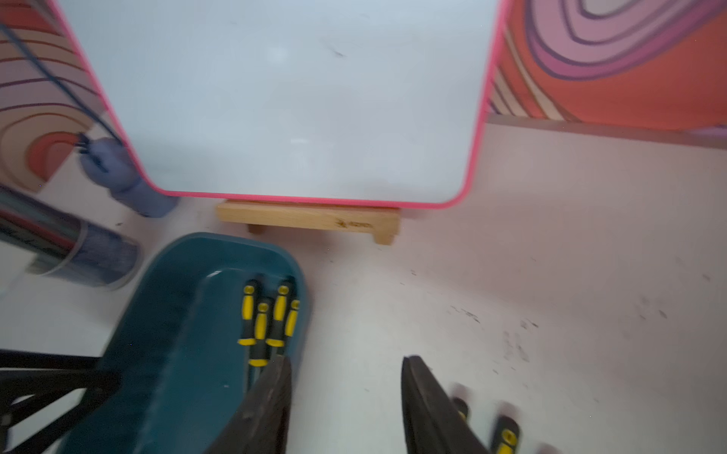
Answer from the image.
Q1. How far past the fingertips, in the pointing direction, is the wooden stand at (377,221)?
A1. Close to 6.0 in.

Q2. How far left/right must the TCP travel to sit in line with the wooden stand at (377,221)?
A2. Roughly 0.8 in to the right for the wooden stand at (377,221).

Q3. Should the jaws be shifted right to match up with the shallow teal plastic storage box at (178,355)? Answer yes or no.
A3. No

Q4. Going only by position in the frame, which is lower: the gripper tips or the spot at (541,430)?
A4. The spot at (541,430) is lower in the frame.

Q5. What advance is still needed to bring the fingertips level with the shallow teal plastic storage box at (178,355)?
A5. 4.6 in forward.

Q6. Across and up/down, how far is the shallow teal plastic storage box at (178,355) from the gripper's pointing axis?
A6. To line the gripper up with the shallow teal plastic storage box at (178,355) in its own frame, it should move 7.2 in to the left and 5.5 in down.

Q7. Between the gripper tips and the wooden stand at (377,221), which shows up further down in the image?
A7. The gripper tips are further down in the image.

